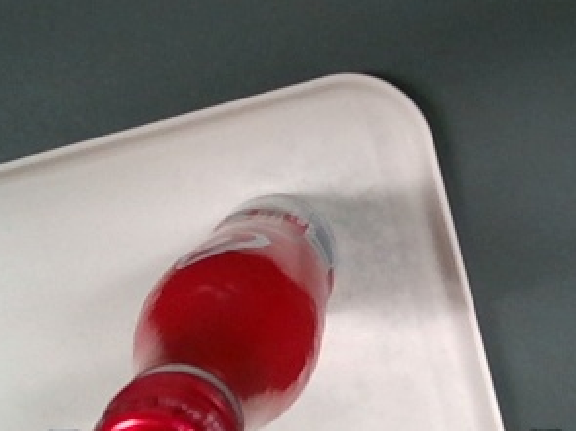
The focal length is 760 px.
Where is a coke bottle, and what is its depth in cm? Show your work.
Pixel: (229, 328)
Endpoints: (142, 313), (277, 416)
Size in the image = √((277 - 142)² + (416 - 313)²) = 170 px
True size ≈ 4.3 cm
Distance = focal length × true size / size in the image = 760 × 4.3 / 170 = 19.2 cm
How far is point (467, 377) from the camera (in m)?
0.320
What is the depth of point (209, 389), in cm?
14.6
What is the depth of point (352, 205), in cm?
31.0
